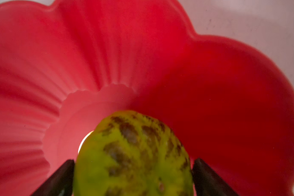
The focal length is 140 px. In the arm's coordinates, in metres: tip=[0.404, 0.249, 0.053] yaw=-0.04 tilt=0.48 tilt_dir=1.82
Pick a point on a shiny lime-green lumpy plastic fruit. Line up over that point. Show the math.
Shiny lime-green lumpy plastic fruit: pixel (132, 163)
Where the gripper would land: (132, 167)
Offset right in the picture ≈ 0.003 m
Offset up in the picture ≈ 0.016 m
Picture right, in the arm's axes = (cos(yaw), sin(yaw)) = (cos(-0.04), sin(-0.04)) = (0.999, -0.040)
Picture up, in the arm's axes = (-sin(yaw), cos(yaw)) = (0.040, 0.999)
Move = offset right × picture right + offset up × picture up = 0.003 × (0.999, -0.040) + 0.016 × (0.040, 0.999) = (0.004, 0.016) m
Target = tip + move = (0.404, 0.249) + (0.004, 0.016) = (0.408, 0.265) m
Distance to move = √(0.004² + 0.016²) = 0.016 m
Already lined up (within 0.02 m)? 0.016 < 0.02, so yes
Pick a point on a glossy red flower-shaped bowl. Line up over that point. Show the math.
Glossy red flower-shaped bowl: pixel (92, 35)
Where the gripper would land: (132, 167)
Offset right in the picture ≈ -0.029 m
Offset up in the picture ≈ 0.084 m
Picture right, in the arm's axes = (cos(yaw), sin(yaw)) = (cos(-0.04), sin(-0.04)) = (0.999, -0.040)
Picture up, in the arm's axes = (-sin(yaw), cos(yaw)) = (0.040, 0.999)
Move = offset right × picture right + offset up × picture up = -0.029 × (0.999, -0.040) + 0.084 × (0.040, 0.999) = (-0.026, 0.085) m
Target = tip + move = (0.404, 0.249) + (-0.026, 0.085) = (0.378, 0.334) m
Distance to move = √((-0.026)² + 0.085²) = 0.089 m
Already lined up (within 0.02 m)? 0.089 ≥ 0.02, so no
